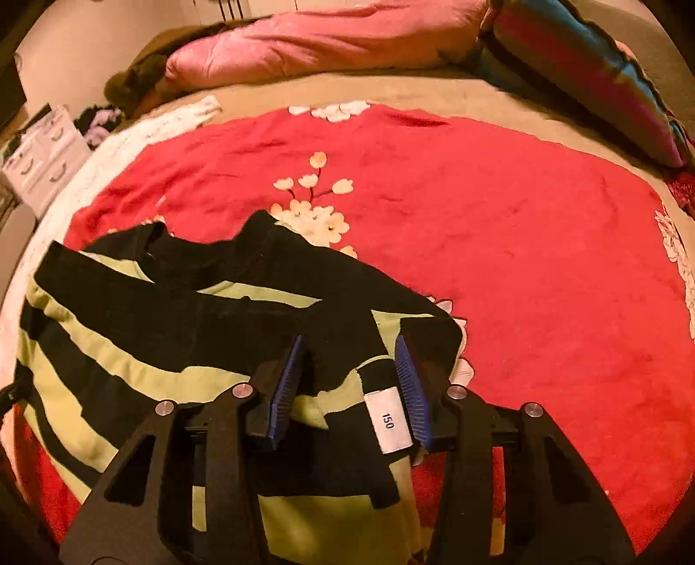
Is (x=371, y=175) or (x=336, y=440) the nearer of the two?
(x=336, y=440)

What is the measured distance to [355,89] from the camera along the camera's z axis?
0.368m

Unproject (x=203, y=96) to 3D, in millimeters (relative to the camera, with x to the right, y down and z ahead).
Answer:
(-370, -466, 497)

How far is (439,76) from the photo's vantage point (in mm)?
403

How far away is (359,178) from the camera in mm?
209

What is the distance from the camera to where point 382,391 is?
0.105 m

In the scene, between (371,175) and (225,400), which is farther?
(371,175)

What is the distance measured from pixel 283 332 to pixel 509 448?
0.110 meters

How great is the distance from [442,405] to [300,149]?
24.7 centimetres

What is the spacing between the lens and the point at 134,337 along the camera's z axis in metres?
0.129

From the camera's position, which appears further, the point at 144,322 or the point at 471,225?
the point at 471,225

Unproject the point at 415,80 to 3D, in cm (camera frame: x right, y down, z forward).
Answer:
(12.6, -36.4, 38.6)

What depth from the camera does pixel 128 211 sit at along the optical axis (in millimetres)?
239

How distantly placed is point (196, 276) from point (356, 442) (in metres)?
0.149

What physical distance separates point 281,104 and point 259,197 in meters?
0.262

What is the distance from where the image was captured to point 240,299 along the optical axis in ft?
0.492

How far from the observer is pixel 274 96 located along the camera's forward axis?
394 mm

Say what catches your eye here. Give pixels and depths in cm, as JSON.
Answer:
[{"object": "white size tag", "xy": [388, 424], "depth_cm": 9.6}, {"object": "red floral blanket", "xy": [499, 226], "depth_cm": 17.1}]
